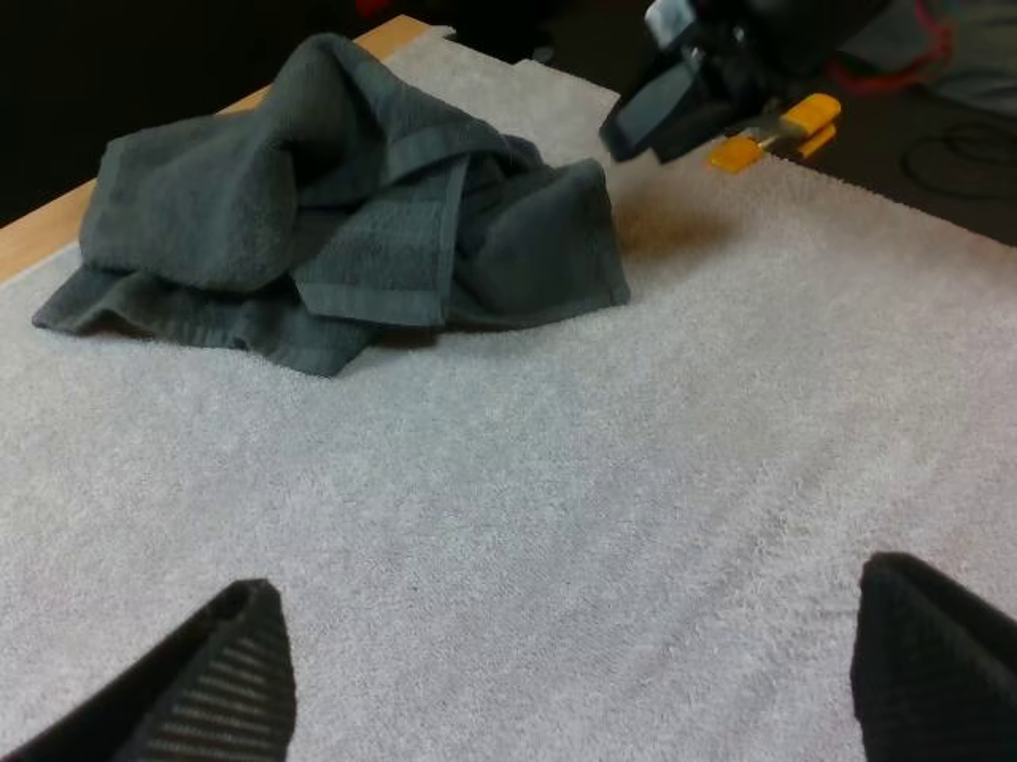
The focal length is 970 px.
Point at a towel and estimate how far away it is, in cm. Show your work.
Position in the image: (351, 208)
Edges: (278, 75), (346, 364)
Size in the image = √((346 − 278)² + (364 − 75)²) = 297 px
Physical size ≈ 16.9 cm
Distance = focal length × physical size / size in the image = 970 × 16.9 / 297 = 55.2 cm
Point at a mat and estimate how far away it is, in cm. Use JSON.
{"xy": [636, 446], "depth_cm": 49.5}
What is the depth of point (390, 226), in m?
0.534
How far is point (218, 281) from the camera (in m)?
0.540
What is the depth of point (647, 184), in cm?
65.0
